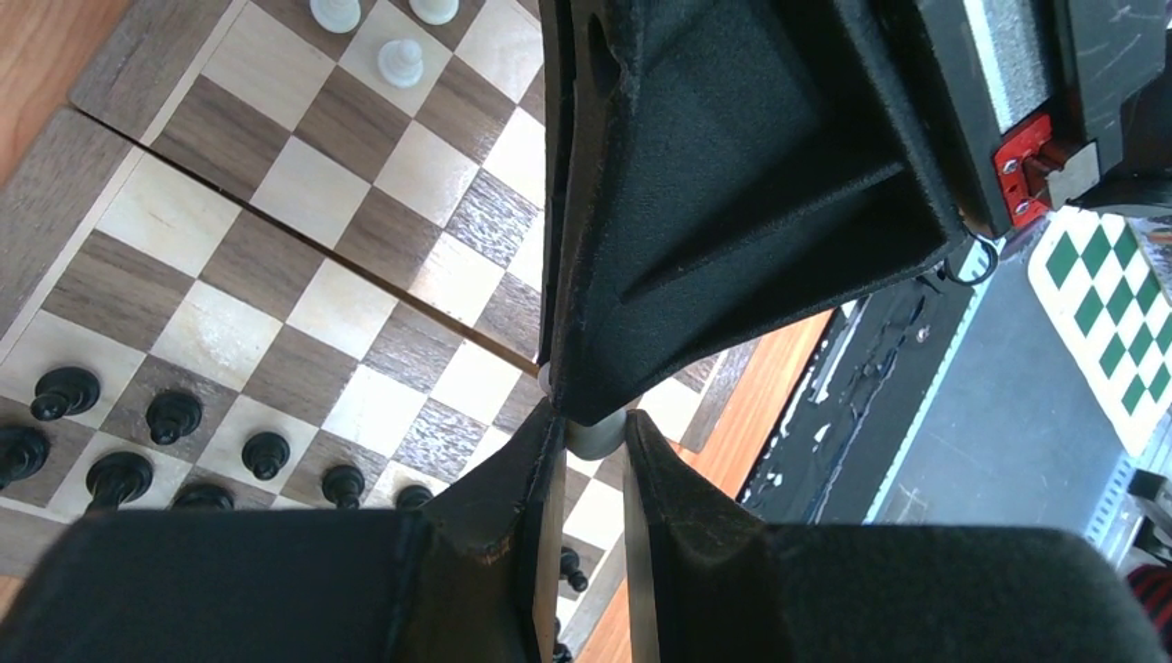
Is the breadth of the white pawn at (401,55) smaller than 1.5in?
yes
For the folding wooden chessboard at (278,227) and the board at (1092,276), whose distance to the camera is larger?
the board
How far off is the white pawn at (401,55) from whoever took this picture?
approximately 21.5cm
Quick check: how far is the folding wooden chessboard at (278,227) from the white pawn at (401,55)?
approximately 7.6cm
